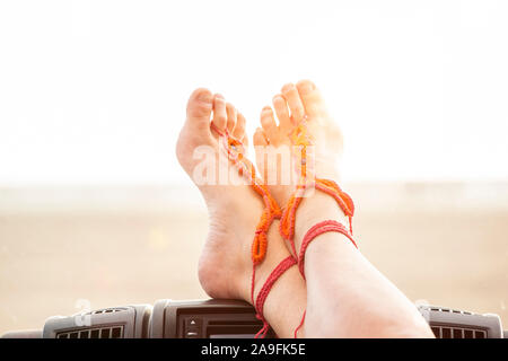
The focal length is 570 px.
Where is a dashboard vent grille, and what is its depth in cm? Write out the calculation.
Position in the image: (94, 333)
Opposite edges: (57, 335), (122, 332)
Span in the image = √((122 − 57)² + (335 − 332)²) = 65 px
Real span ≈ 8.5 cm
Distance = focal length × real span / span in the image = 570 × 8.5 / 65 = 74.5 cm
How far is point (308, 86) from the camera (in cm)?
103.4
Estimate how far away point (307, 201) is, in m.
0.82
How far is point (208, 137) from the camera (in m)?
0.96
